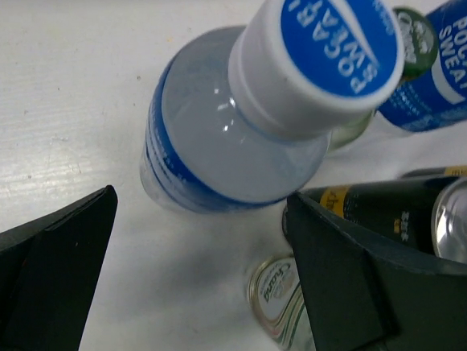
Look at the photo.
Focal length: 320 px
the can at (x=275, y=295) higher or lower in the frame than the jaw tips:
Lower
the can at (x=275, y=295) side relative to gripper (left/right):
Right
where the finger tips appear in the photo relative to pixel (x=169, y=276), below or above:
Above
